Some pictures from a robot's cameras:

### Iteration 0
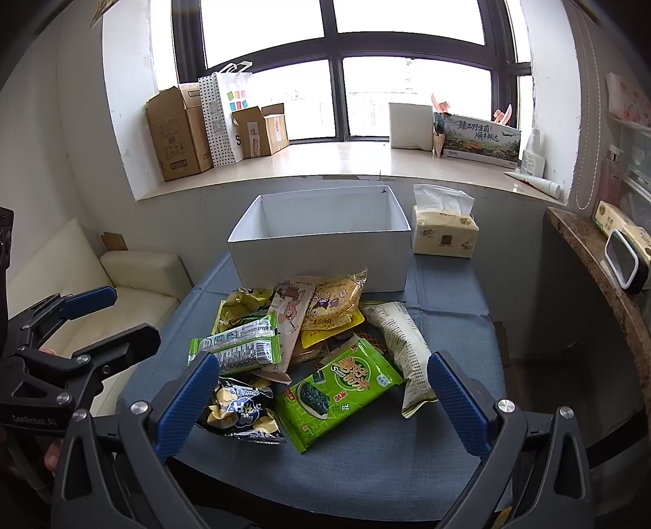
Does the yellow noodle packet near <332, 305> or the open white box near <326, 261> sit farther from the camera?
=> The open white box
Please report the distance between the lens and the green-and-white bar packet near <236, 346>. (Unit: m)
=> 0.305 m
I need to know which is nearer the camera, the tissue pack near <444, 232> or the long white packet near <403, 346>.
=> The long white packet
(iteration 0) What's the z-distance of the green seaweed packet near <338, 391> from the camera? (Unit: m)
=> 0.274 m

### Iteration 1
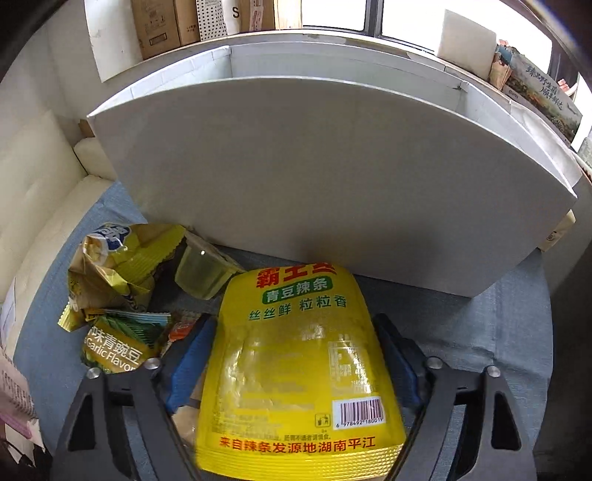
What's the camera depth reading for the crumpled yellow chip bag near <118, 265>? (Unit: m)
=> 0.104 m

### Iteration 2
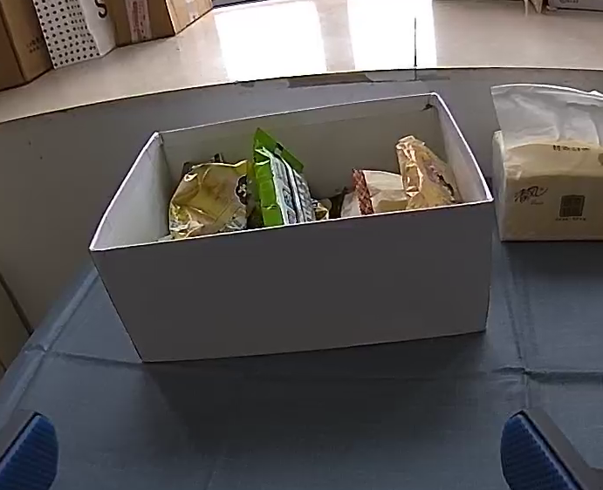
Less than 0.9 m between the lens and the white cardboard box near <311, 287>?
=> Yes
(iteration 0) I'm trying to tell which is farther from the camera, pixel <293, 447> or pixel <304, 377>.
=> Pixel <304, 377>
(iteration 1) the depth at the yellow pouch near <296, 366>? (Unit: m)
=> 0.087 m
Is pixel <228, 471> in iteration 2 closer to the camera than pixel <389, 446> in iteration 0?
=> No
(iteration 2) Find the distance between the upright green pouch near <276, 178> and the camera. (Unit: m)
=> 0.443 m
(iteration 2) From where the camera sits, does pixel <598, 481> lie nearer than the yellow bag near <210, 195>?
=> Yes
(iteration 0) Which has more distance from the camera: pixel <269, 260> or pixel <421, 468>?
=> Pixel <269, 260>
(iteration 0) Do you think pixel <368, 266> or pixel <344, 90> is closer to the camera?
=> Pixel <368, 266>
